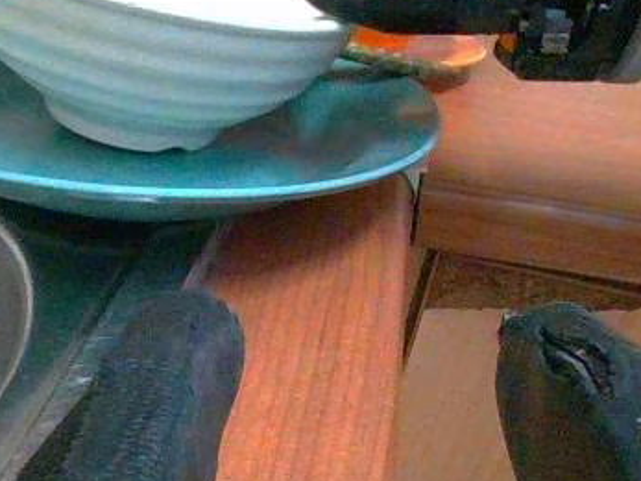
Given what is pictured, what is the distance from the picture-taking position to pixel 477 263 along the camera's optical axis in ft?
1.17

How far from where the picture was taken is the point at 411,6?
24.1 centimetres

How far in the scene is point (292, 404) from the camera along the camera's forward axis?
0.18m

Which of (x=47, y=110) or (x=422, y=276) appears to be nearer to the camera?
(x=47, y=110)

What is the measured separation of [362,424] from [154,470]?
123mm

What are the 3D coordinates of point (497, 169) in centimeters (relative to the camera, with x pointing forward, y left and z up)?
(34.5, -8.1, 3.2)

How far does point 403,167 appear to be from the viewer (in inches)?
9.00

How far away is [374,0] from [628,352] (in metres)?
0.18

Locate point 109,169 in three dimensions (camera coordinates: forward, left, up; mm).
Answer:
(255, 72, 24)

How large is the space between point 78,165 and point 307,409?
0.413 ft

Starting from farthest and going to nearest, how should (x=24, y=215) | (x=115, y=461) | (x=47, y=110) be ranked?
1. (x=47, y=110)
2. (x=24, y=215)
3. (x=115, y=461)

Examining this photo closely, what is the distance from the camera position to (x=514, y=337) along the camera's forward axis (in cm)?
9.9

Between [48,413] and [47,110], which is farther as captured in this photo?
[47,110]

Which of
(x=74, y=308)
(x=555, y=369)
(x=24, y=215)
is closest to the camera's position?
(x=555, y=369)

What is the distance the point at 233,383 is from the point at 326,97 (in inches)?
9.39

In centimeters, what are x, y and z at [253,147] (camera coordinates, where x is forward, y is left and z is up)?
(28.7, 2.5, 3.5)

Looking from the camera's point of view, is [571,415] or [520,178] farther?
[520,178]

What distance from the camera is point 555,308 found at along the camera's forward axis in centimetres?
9.8

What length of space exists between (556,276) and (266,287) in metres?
0.18

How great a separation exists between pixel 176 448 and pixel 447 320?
12.84 inches

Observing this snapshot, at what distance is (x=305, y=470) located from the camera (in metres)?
0.17

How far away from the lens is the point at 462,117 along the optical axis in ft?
1.27

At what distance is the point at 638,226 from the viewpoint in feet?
1.08
